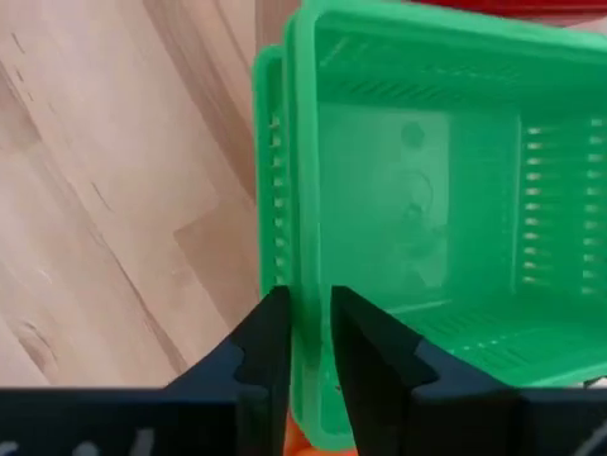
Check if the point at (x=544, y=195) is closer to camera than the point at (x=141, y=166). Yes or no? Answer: yes
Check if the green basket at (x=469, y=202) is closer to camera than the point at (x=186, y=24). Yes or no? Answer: yes
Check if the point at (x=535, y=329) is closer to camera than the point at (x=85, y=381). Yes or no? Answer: yes
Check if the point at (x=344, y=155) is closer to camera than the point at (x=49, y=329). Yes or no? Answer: yes
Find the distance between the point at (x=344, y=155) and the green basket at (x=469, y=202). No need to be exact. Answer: 7 centimetres
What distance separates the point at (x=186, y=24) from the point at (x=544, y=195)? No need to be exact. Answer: 27 centimetres
